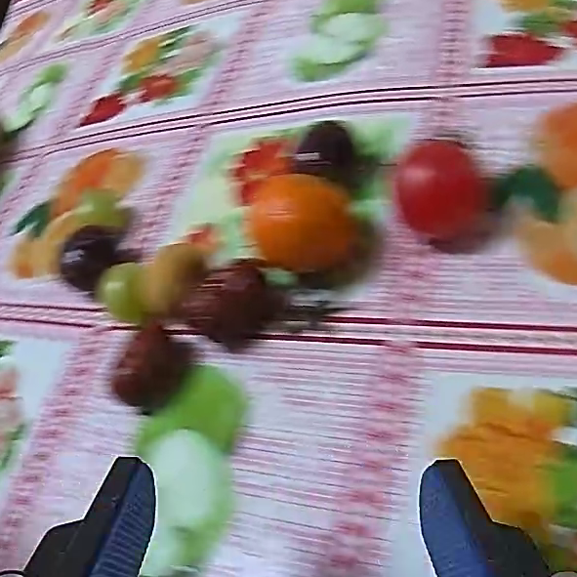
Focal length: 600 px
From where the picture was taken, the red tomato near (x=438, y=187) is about 18.1 cm away.
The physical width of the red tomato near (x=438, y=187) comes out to 3.0 cm.
